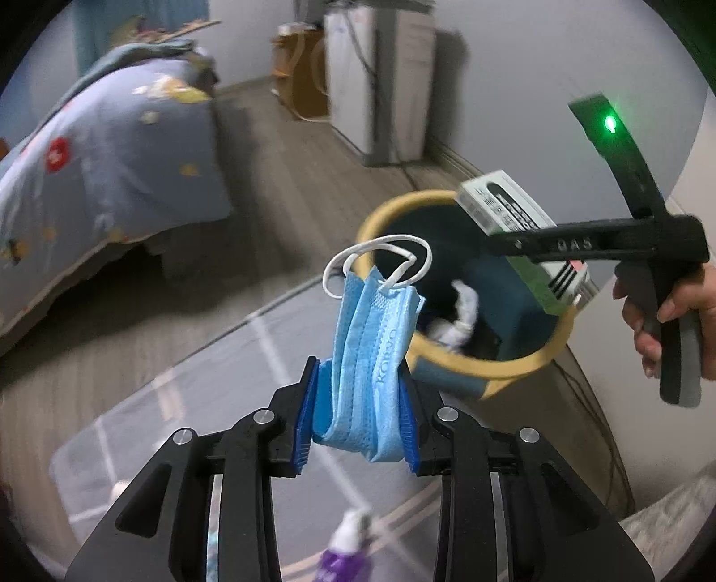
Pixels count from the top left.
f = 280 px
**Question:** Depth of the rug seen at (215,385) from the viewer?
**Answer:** 23 centimetres

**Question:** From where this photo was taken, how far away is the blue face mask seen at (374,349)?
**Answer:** 11 centimetres

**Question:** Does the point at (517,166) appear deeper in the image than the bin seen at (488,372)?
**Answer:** yep

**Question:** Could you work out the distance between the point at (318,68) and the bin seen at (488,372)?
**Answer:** 142 centimetres

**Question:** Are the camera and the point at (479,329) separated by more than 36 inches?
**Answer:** nope

